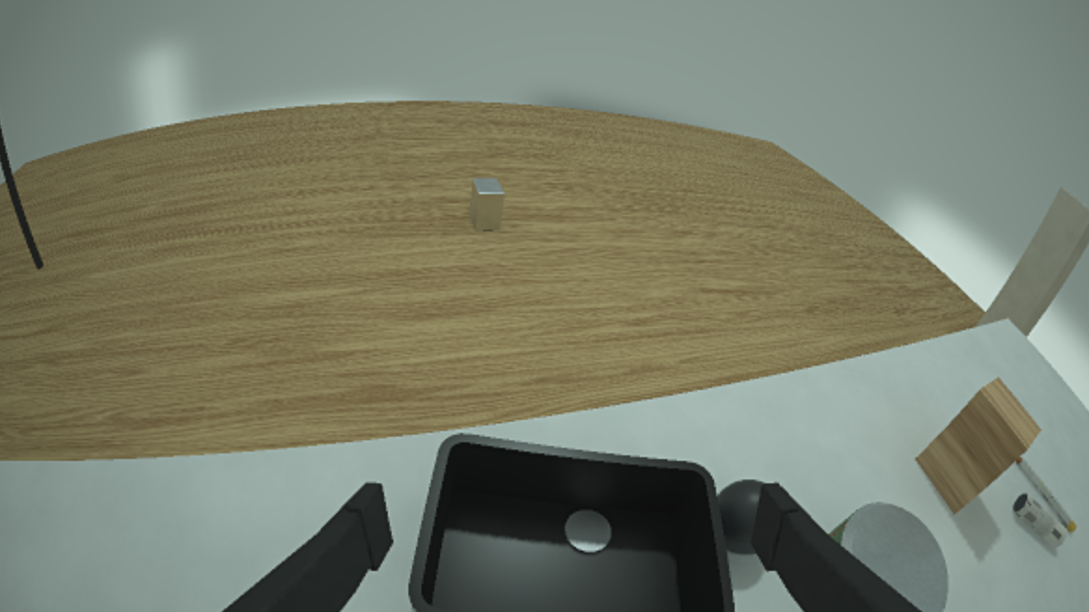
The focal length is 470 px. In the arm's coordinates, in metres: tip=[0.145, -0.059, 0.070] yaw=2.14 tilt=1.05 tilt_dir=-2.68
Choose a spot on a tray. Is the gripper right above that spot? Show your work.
Tray: pixel (554, 579)
Spot straight below the gripper: (533, 604)
Error right in the picture ≈ 0.009 m
Error up in the picture ≈ 0.013 m
Picture right, in the arm's axes = (cos(yaw), sin(yaw)) = (cos(2.14), sin(2.14)) = (-0.539, 0.842)
Picture up, in the arm's axes = (-sin(yaw), cos(yaw)) = (-0.842, -0.539)
Move = error right × picture right + error up × picture up = 0.009 × (-0.539, 0.842) + 0.013 × (-0.842, -0.539) = (-0.016, 0.001) m
Goal = tip + move = (0.145, -0.059) + (-0.016, 0.001) = (0.129, -0.058) m
Distance to move = √((-0.016)² + 0.001²) = 0.016 m
Lined up (within 0.02 m)? 0.016 < 0.02, so yes
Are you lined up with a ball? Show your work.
Ball: pixel (739, 514)
Spot straight below the gripper: (533, 604)
Error right in the picture ≈ 0.092 m
Error up in the picture ≈ 0.036 m
Picture right, in the arm's axes = (cos(yaw), sin(yaw)) = (cos(2.14), sin(2.14)) = (-0.539, 0.842)
Picture up, in the arm's axes = (-sin(yaw), cos(yaw)) = (-0.842, -0.539)
Move = error right × picture right + error up × picture up = 0.092 × (-0.539, 0.842) + 0.036 × (-0.842, -0.539) = (-0.080, 0.058) m
Goal = tip + move = (0.145, -0.059) + (-0.080, 0.058) = (0.065, -0.001) m
Distance to move = √((-0.080)² + 0.058²) = 0.099 m
Lined up (within 0.02 m)? 0.099 ≥ 0.02, so no
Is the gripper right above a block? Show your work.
Block: pixel (978, 445)
Spot straight below the gripper: (533, 604)
Error right in the picture ≈ 0.305 m
Error up in the picture ≈ 0.071 m
Picture right, in the arm's axes = (cos(yaw), sin(yaw)) = (cos(2.14), sin(2.14)) = (-0.539, 0.842)
Picture up, in the arm's axes = (-sin(yaw), cos(yaw)) = (-0.842, -0.539)
Move = error right × picture right + error up × picture up = 0.305 × (-0.539, 0.842) + 0.071 × (-0.842, -0.539) = (-0.224, 0.219) m
Goal = tip + move = (0.145, -0.059) + (-0.224, 0.219) = (-0.079, 0.160) m
Distance to move = √((-0.224)² + 0.219²) = 0.313 m
Lined up (within 0.02 m)? 0.313 ≥ 0.02, so no
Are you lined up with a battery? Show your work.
Battery: pixel (1039, 519)
Spot straight below the gripper: (533, 604)
Error right in the picture ≈ 0.431 m
Error up in the picture ≈ 0.014 m
Picture right, in the arm's axes = (cos(yaw), sin(yaw)) = (cos(2.14), sin(2.14)) = (-0.539, 0.842)
Picture up, in the arm's axes = (-sin(yaw), cos(yaw)) = (-0.842, -0.539)
Move = error right × picture right + error up × picture up = 0.431 × (-0.539, 0.842) + 0.014 × (-0.842, -0.539) = (-0.244, 0.355) m
Goal = tip + move = (0.145, -0.059) + (-0.244, 0.355) = (-0.099, 0.296) m
Distance to move = √((-0.244)² + 0.355²) = 0.431 m
Lined up (within 0.02 m)? 0.431 ≥ 0.02, so no
